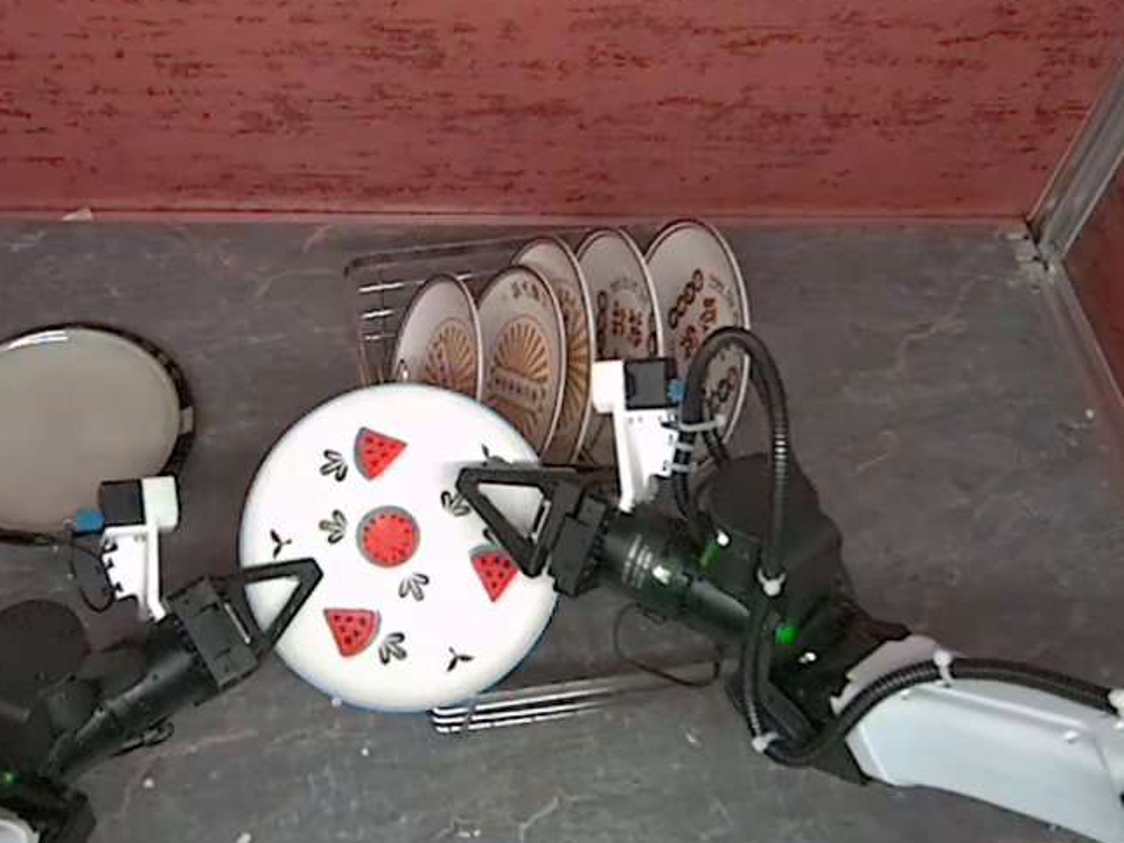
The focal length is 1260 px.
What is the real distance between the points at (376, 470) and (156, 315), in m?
0.422
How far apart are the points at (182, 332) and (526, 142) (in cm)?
37.2
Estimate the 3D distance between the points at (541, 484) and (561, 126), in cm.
53.9
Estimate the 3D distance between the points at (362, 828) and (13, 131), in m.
0.719
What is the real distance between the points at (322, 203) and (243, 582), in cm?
56.8
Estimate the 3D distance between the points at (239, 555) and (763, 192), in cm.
71.4
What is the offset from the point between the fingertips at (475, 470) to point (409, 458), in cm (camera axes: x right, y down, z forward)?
-4.3, -0.6, 1.6
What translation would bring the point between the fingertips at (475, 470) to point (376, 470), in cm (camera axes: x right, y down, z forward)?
-6.4, 0.2, 1.5
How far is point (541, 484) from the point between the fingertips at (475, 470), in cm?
7.9
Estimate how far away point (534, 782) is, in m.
0.891
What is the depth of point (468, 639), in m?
0.802
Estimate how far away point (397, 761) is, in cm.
89.9
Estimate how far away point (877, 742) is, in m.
0.629
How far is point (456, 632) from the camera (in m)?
0.803
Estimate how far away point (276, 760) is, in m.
0.900
